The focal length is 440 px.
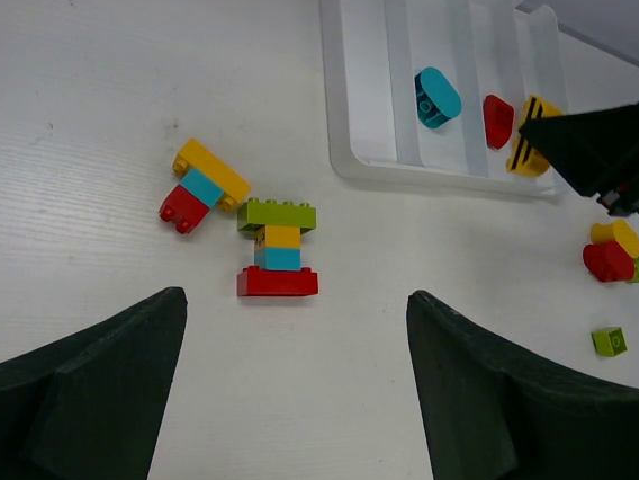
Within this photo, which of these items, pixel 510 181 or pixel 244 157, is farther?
pixel 510 181

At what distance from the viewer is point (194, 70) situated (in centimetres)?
39.5

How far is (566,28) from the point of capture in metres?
0.682

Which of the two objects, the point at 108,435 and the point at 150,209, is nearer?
the point at 108,435

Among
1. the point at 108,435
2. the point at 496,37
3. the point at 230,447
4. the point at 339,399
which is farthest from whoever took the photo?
the point at 496,37

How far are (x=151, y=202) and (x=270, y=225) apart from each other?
0.099m

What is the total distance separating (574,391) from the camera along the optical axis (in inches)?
2.59

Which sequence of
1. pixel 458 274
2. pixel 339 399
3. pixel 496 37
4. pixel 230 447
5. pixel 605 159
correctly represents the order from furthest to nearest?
pixel 496 37 > pixel 458 274 > pixel 339 399 > pixel 230 447 > pixel 605 159

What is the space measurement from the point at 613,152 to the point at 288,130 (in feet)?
0.873

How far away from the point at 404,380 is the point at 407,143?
24.3 cm

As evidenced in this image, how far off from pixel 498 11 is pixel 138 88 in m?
0.481

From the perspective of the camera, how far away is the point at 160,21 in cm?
38.9

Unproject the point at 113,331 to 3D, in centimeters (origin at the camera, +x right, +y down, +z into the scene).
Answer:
(-4.8, 2.1, 10.1)

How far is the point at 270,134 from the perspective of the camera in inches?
16.42

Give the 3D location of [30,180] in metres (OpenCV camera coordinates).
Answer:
(-0.215, -0.044, 0.321)

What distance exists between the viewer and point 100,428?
0.292ft

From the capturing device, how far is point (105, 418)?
0.091 meters

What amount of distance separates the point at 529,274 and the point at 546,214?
3.59 inches

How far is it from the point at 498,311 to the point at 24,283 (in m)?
0.465

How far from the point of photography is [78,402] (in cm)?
8.0

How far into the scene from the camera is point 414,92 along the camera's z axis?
18.51 inches

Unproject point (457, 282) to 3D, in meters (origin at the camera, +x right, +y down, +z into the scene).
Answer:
(0.151, 0.047, 0.486)

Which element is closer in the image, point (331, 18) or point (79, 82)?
point (79, 82)
